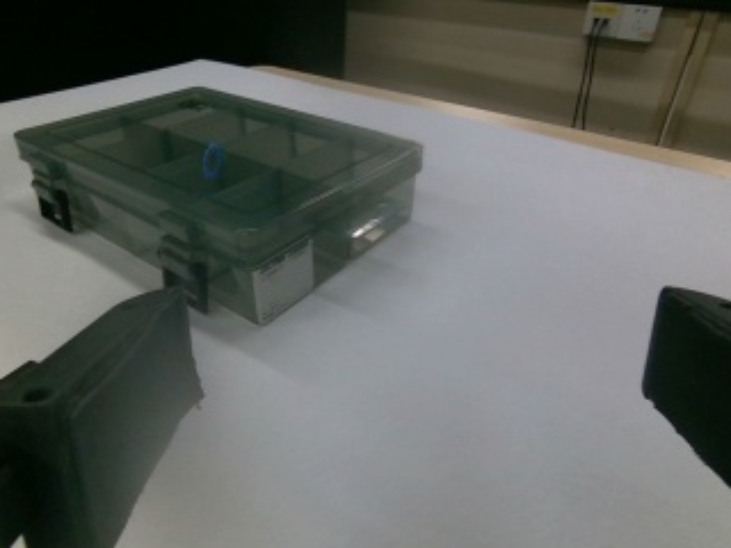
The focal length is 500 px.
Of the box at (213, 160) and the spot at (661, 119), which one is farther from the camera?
the spot at (661, 119)
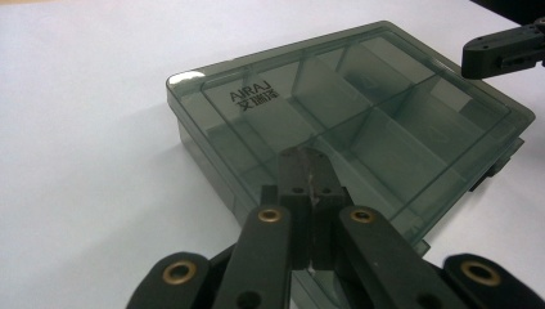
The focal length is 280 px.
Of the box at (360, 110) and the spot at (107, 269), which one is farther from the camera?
the box at (360, 110)
